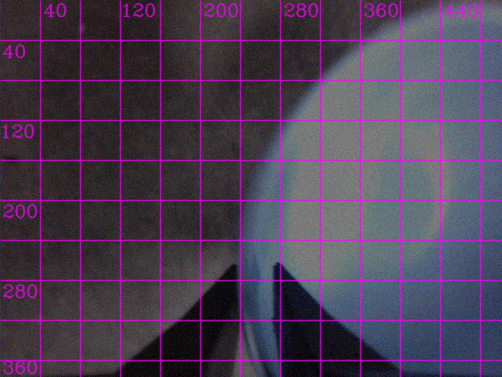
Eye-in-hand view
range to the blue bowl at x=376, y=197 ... 14.9cm
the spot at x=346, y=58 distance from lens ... 14.9cm
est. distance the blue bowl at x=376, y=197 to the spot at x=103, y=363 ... 12.3cm
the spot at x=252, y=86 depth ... 13.8cm
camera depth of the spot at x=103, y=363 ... 13.2cm
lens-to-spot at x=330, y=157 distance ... 14.3cm
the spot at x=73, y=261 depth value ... 12.4cm
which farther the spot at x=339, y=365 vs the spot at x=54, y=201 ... the spot at x=54, y=201
